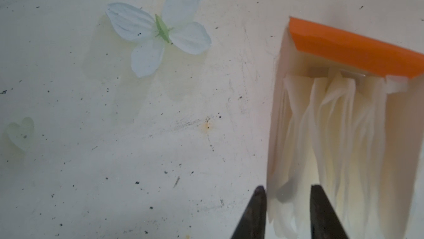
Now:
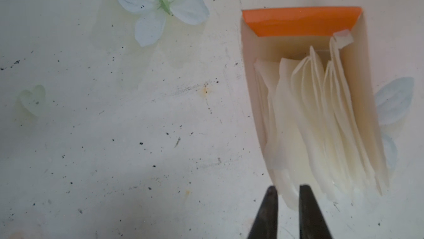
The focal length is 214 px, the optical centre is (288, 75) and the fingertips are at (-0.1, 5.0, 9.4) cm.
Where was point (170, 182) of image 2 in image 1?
[169, 225]
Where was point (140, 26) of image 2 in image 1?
[137, 55]
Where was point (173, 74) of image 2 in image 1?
[172, 107]
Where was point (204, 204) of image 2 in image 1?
out of view
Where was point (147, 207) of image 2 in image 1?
out of view
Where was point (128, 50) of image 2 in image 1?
[124, 81]
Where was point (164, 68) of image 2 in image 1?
[162, 101]
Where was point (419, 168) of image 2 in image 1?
out of view
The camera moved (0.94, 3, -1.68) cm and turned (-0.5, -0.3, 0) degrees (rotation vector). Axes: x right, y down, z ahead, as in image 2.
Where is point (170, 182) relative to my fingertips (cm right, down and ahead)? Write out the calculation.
Match in image 1: (169, 225)
Lens distortion: small
Corrected for the turn = (169, 225) rotated by (0.5, 0.3, 0) degrees = (171, 222)
Disparity in y = 222 - 182 = 40 px
Pixels from centre = 222 - 75 = 147 px
Depth = (focal length · move down - pixels from centre · move ahead) / disparity = (214 · 3 - 147 · (-1.68)) / 40 = (642 - (-246.96)) / 40 = 888.96 / 40 = 22.2 cm
Right of the camera ≈ -12.2 cm
Down from the camera ≈ 10.4 cm
From the fingertips = (right, down, depth) - fingertips = (-12.2, 10.4, 22.2) - (-0.1, 5.0, 9.4) = (-12.1, 5.4, 12.8) cm
Between the fingers? no
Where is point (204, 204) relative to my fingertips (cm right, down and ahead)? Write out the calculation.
Match in image 1: out of view, so can't triangulate
Estimated depth ≈ 22.5 cm
Right of the camera ≈ -8.8 cm
Down from the camera ≈ 12.7 cm
From the fingertips = (right, down, depth) - fingertips = (-8.8, 12.7, 22.5) - (-0.1, 5.0, 9.4) = (-8.7, 7.7, 13.1) cm
Between the fingers? no
